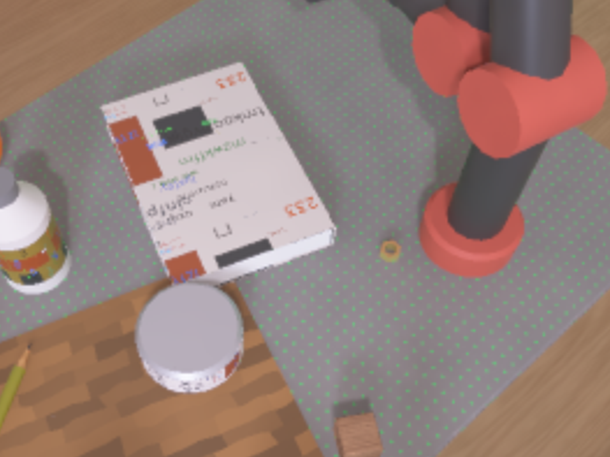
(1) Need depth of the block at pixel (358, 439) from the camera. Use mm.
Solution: 522
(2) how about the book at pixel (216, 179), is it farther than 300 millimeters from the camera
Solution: Yes.
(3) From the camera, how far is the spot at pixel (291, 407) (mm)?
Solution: 559
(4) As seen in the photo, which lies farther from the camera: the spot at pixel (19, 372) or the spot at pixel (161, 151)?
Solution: spot at pixel (161, 151)
